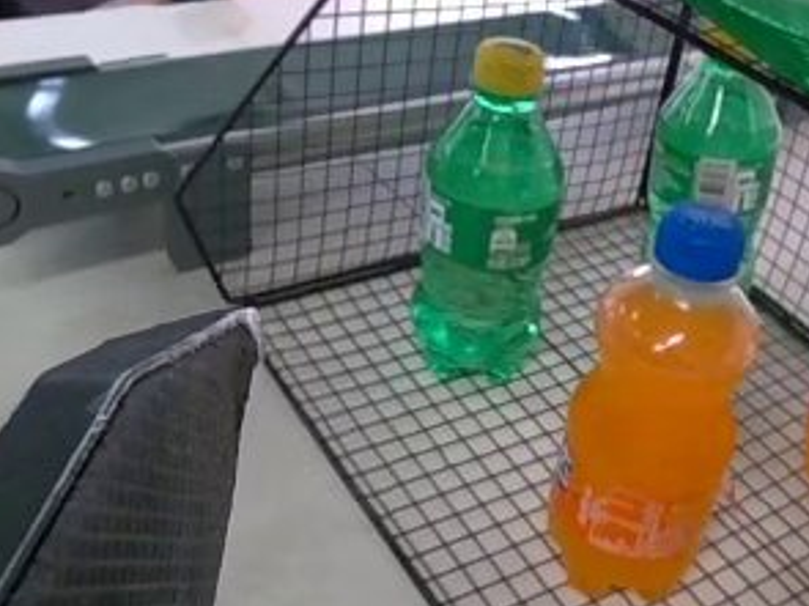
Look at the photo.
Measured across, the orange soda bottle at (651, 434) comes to 0.052 m.
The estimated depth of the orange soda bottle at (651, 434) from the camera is 0.359 m.
